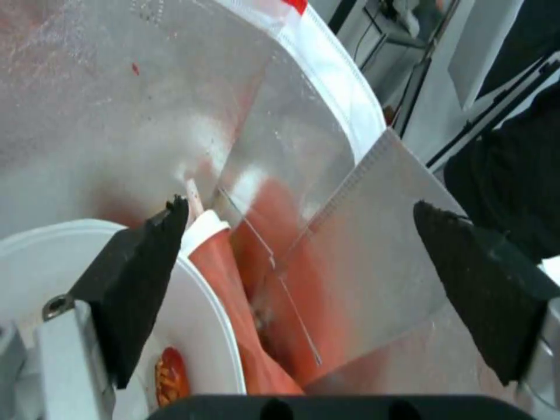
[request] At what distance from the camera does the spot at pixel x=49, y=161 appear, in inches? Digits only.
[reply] 8.5
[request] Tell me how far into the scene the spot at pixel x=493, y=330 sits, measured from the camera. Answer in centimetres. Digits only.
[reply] 8.4
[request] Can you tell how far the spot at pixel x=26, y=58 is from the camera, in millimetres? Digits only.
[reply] 173
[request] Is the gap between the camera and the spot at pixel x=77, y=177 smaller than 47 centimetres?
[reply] yes
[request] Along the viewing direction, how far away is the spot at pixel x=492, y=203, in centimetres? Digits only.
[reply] 58.6
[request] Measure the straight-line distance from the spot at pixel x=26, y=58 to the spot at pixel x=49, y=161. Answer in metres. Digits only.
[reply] 0.064
